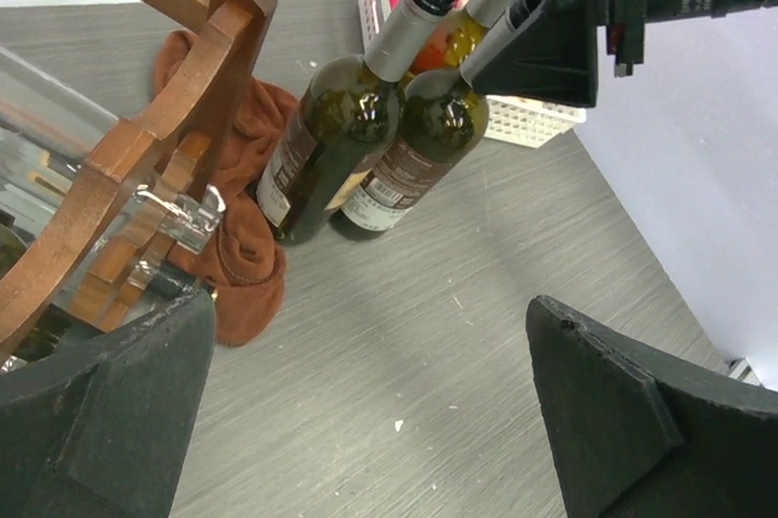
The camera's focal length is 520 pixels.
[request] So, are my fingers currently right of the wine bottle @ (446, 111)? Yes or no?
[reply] No.
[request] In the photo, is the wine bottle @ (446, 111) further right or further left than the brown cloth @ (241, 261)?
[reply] Right.
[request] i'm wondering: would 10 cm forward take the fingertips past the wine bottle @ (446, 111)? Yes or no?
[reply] No.
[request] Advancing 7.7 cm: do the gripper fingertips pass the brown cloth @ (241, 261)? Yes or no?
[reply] No.
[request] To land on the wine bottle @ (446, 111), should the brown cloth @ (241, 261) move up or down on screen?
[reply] Up.
